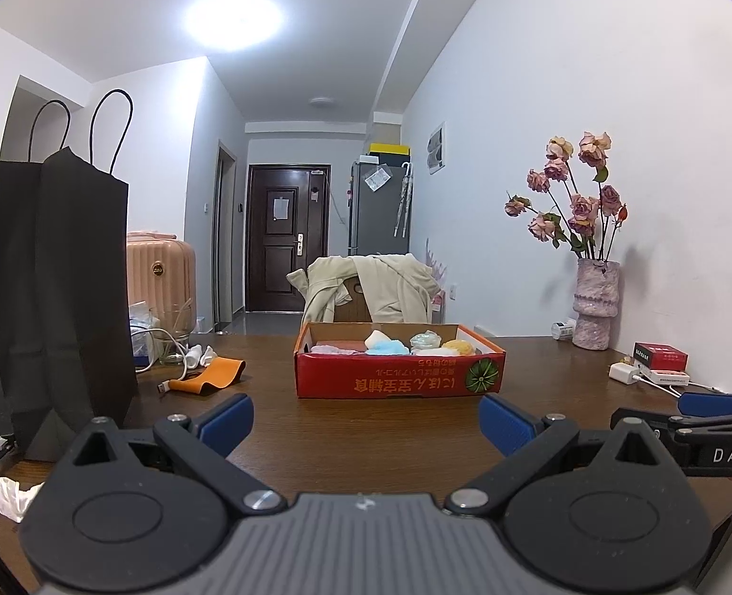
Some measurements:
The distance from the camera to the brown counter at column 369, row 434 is 409 mm.
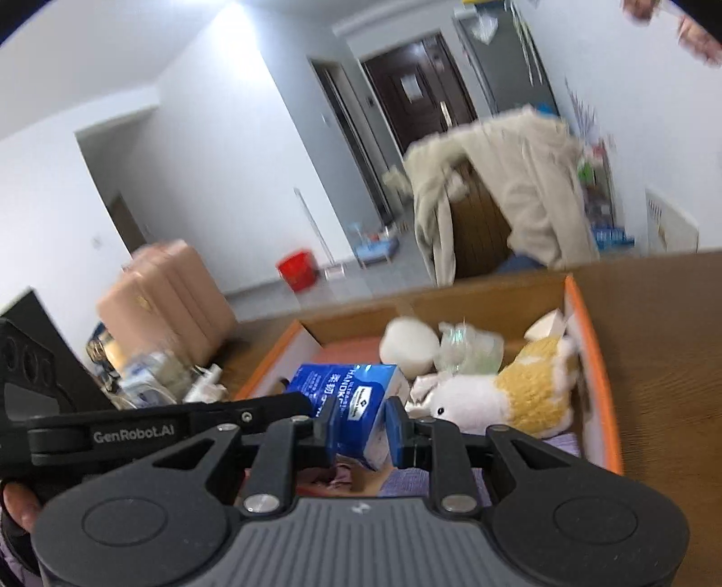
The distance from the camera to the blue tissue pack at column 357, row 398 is 158 mm.
